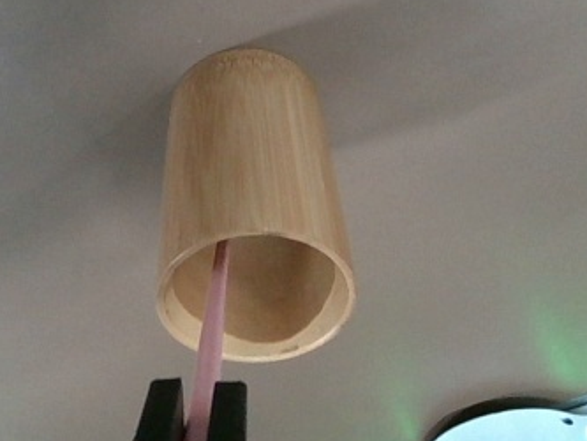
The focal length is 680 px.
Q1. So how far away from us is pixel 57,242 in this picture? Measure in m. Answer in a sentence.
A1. The z-distance from the camera to pixel 57,242 is 0.418 metres.

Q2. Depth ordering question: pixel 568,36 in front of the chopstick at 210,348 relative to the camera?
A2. no

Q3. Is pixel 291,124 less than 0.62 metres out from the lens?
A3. yes

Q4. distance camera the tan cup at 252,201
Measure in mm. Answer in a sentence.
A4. Measured from the camera, the tan cup at 252,201 is 256 millimetres away.

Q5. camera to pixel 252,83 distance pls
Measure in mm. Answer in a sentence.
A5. Pixel 252,83 is at a depth of 314 millimetres.

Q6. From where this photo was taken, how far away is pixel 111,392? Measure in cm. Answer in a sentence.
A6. The camera sees pixel 111,392 at a depth of 54.1 centimetres.

